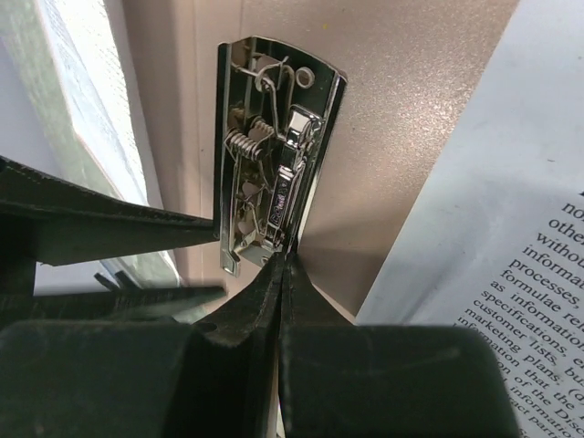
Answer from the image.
I'd like the distance from the camera to point <537, 182>.
About 6.8 cm.

Distance from camera to point <274, 412>: does it exceed 10 cm? True or false?
False.

If I'm looking through this camera, how far away is point <438, 246>?
About 8.9 cm.

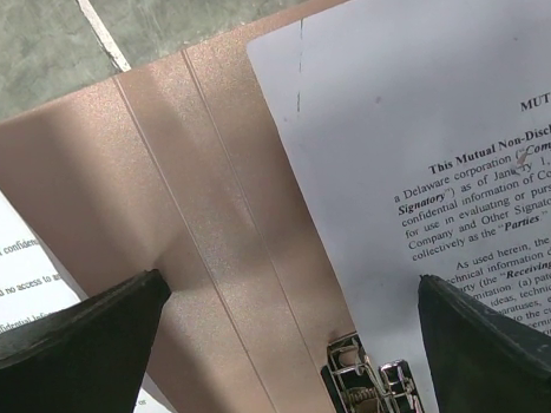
I'd like the distance from the camera to point <434, 32>.
About 12.2 cm.

Distance from camera to point <267, 215>: does it exceed 20 cm? True or false?
False.

If I'm looking through this camera, how far away is point <123, 255>?
About 15.2 cm.

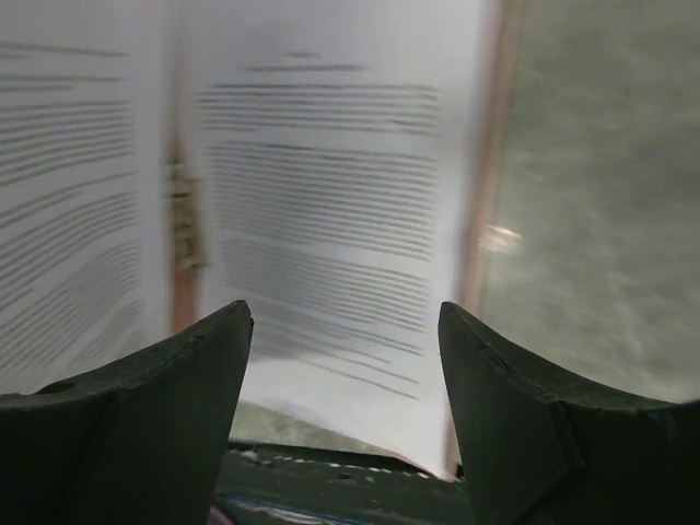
I'd like the distance from the camera to point <176, 229>.
About 34.1 cm.

Distance from camera to point <91, 118>: does it exceed 20 cm? True or false?
True.

If I'm looking through this camera, how far away is point <125, 61>?
About 30.5 cm.

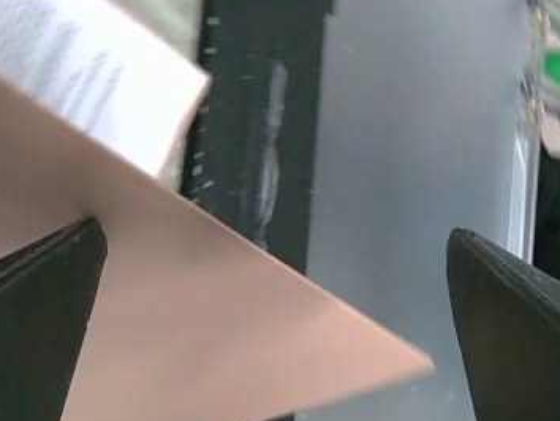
I'd like the distance from the camera to point <310, 122>.
About 49.4 cm.

Distance from camera to point <181, 89>: does it exceed 60 cm? True or false?
False.

If I'm looking through this camera, how far away is point <18, 34>?
About 32.8 cm.

